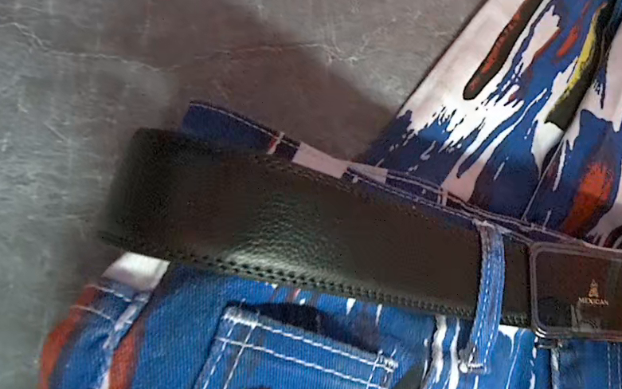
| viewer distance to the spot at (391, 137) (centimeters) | 28.6 |
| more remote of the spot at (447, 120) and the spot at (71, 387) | spot at (447, 120) |
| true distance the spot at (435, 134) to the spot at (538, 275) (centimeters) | 9.3 |
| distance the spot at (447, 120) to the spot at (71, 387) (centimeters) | 19.8 |
